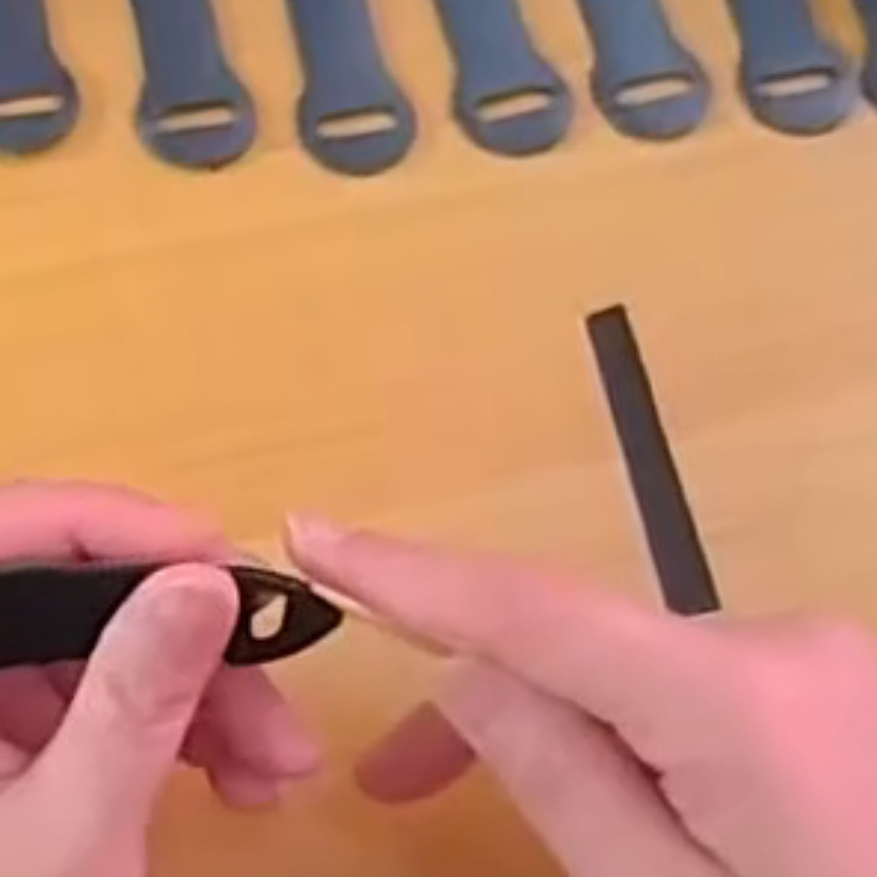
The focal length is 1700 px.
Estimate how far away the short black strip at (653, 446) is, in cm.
37.8
